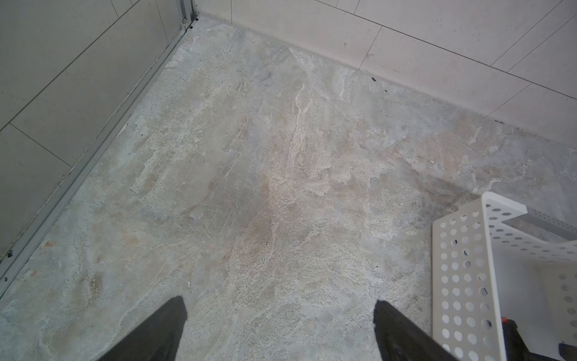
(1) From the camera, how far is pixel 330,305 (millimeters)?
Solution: 248
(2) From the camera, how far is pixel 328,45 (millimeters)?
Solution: 434
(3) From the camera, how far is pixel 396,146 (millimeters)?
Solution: 374
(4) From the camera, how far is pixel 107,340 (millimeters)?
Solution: 199
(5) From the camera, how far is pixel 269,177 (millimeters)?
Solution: 299
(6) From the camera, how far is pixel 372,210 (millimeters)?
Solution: 311
